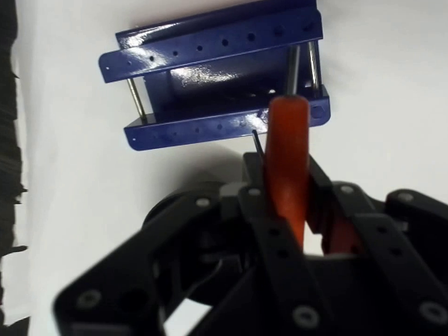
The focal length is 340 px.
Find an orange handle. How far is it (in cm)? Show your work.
Position in the image: (287, 143)
Endpoints: (264, 171), (308, 171)
Size in the image = 308 − 264 = 44 px
Real size ≈ 1.8 cm
Depth = focal length × real size / size in the image = 340 × 1.8 / 44 = 13.9 cm
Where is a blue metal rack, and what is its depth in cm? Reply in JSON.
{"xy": [208, 56], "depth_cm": 26.8}
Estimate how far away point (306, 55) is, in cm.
27.8
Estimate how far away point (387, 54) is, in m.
0.299
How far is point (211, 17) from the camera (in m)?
0.275
